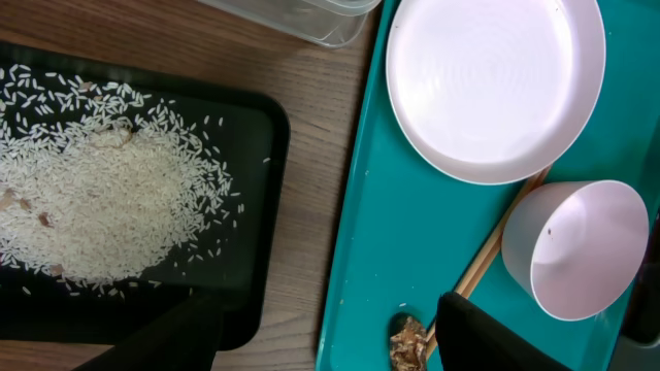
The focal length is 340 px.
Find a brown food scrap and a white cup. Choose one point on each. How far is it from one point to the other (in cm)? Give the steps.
Brown food scrap: at (406, 341), depth ≈ 29.3 cm
White cup: at (575, 230), depth ≈ 31.4 cm
Difference across the image ≈ 19.1 cm
Depth difference = 31.4 - 29.3 = 2.1 cm
Total distance = sqrt(difference across the image^2 + depth difference^2) = sqrt(19.1^2 + 2.1^2) = 19.2 cm
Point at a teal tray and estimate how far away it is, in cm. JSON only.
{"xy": [420, 217], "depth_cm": 29.1}
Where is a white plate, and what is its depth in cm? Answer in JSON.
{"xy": [496, 62], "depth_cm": 27.6}
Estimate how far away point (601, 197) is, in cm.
28.8
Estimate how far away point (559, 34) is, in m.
0.276
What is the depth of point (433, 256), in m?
0.300
